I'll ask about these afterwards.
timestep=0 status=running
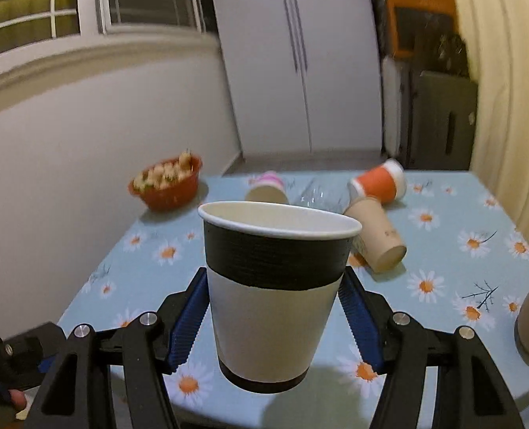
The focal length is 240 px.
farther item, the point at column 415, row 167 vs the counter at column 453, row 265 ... the point at column 415, row 167
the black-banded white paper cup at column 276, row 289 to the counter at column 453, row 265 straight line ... 312 millimeters
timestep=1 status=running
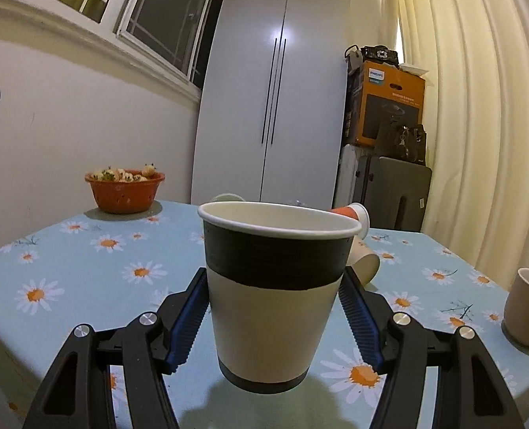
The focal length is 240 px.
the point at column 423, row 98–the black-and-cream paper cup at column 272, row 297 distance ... 1630 millimeters
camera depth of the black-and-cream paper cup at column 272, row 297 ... 83 millimeters
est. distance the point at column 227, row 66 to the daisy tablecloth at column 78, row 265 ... 1665 millimeters
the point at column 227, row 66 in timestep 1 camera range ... 1466 millimeters
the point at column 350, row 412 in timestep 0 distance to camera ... 153 millimeters
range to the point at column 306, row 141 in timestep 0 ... 1601 millimeters
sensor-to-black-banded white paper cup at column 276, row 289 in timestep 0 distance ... 82 millimeters
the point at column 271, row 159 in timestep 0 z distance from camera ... 1743 millimeters
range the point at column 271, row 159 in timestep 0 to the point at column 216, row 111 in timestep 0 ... 546 millimeters
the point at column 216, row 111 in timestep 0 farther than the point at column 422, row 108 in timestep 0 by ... 553 millimeters
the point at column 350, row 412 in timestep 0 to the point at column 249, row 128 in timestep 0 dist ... 1689 millimeters
